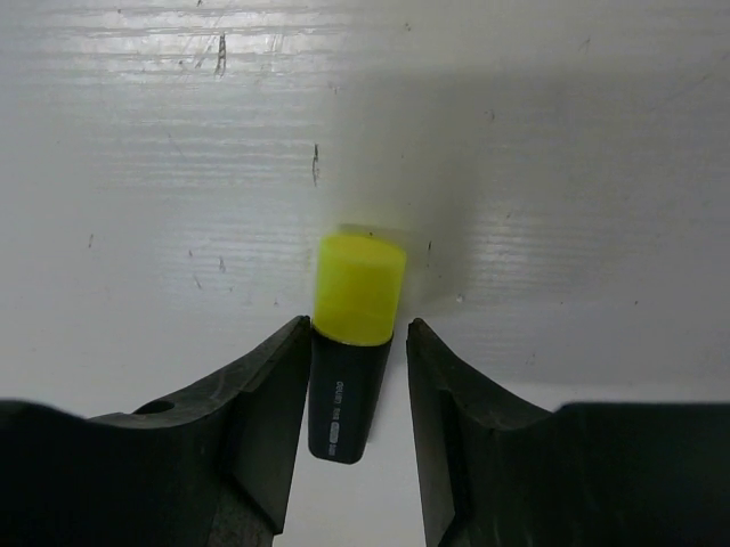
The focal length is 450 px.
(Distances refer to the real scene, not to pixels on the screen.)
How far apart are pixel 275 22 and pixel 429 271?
8.2 cm

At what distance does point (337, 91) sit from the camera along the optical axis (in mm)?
117

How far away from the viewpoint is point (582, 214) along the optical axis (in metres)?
0.13

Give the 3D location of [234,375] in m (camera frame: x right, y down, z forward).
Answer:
(-0.030, 0.022, 0.094)

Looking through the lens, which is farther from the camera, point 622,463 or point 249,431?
point 249,431

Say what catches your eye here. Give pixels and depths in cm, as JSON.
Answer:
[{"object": "yellow cap", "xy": [358, 291], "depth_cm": 13.4}]

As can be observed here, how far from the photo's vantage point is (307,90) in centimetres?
11.8

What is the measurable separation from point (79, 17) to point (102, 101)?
0.02m

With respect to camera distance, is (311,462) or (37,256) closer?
(37,256)

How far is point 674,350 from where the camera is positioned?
0.15 meters

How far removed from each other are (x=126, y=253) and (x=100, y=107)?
0.05m

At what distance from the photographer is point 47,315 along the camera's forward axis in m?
0.17

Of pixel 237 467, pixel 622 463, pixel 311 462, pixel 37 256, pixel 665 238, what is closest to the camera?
pixel 622 463

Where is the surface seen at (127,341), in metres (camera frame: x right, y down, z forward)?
(-0.099, 0.028, 0.177)

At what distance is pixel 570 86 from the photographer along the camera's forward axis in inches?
4.35

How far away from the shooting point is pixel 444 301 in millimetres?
150

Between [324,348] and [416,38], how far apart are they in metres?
0.10

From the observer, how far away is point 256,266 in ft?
0.49
